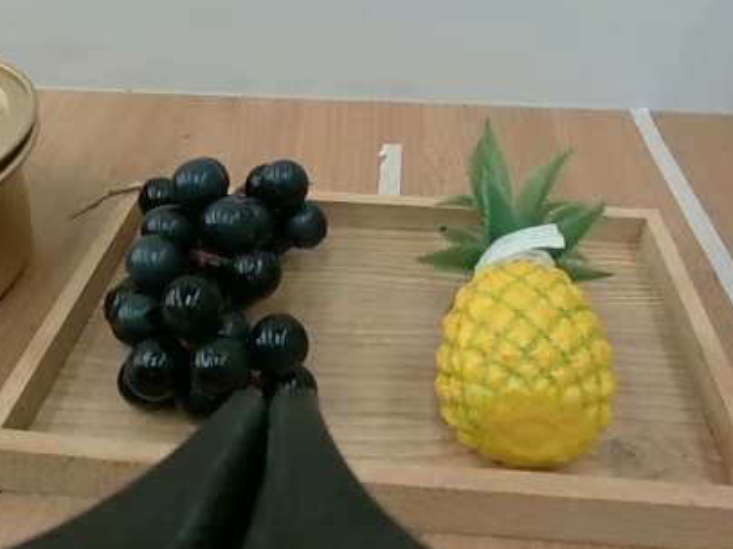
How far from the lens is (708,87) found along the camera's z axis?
453mm

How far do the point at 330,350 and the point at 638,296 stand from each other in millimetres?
139

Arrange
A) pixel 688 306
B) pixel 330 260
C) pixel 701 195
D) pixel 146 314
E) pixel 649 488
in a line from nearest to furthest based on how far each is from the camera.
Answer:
1. pixel 649 488
2. pixel 146 314
3. pixel 688 306
4. pixel 330 260
5. pixel 701 195

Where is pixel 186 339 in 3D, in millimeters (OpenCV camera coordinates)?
(-60, 22, 234)

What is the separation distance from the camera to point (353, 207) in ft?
1.112

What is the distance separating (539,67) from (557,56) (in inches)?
0.51

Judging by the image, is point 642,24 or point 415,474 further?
point 642,24

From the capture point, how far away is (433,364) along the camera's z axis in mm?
278

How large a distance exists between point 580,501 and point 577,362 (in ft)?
0.145

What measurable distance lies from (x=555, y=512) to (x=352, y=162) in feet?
0.803

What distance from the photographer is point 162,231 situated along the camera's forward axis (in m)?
0.266

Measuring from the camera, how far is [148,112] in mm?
458

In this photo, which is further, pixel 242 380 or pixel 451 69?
pixel 451 69

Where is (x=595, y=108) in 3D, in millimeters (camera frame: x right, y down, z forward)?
(154, -112, 467)

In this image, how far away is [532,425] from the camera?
21.5 cm

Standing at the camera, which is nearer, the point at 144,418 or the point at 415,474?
the point at 415,474

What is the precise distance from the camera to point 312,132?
438mm

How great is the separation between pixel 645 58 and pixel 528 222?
0.767 ft

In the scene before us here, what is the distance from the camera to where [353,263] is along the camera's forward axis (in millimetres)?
326

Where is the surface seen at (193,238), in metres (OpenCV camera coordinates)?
(-0.067, -0.014, 0.268)

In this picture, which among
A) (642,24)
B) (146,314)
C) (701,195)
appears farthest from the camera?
(642,24)

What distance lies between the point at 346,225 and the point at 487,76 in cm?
18.1

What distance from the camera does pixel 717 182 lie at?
0.399 meters
